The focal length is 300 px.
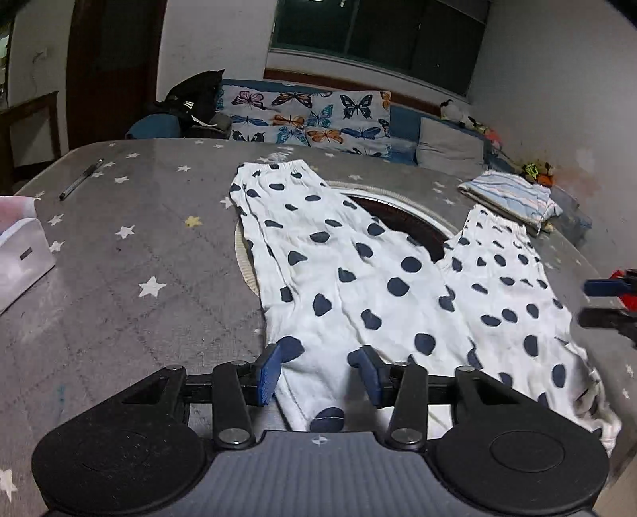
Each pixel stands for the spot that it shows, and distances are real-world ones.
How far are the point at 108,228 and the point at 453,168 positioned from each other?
214.6cm

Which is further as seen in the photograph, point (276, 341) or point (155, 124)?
point (155, 124)

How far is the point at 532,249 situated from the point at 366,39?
266.8 cm

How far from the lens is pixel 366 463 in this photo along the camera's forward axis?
5.3cm

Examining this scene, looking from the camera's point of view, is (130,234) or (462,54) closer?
(130,234)

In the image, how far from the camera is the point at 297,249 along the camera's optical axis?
0.930 feet

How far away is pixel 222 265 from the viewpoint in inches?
9.77

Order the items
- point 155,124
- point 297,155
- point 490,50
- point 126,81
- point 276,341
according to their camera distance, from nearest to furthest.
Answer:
point 276,341 → point 297,155 → point 155,124 → point 126,81 → point 490,50

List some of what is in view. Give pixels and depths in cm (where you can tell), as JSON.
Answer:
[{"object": "folded striped cloth", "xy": [513, 197], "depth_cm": 51.8}, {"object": "white box", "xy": [20, 254]}, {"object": "pen", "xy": [81, 178], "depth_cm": 32.5}, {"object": "counter", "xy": [139, 247], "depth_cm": 24.4}]

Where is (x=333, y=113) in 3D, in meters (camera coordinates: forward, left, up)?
(1.684, -0.076, 1.046)

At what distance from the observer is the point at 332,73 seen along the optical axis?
83.92 inches

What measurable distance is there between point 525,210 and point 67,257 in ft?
2.38

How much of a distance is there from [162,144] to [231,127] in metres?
1.20

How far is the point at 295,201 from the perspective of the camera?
1.194 ft

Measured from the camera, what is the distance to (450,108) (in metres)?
1.90

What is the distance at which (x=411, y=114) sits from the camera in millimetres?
1832

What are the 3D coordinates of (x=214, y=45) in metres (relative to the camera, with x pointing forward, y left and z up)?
(1.436, 0.705, 1.546)

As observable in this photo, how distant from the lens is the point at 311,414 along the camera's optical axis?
156 millimetres
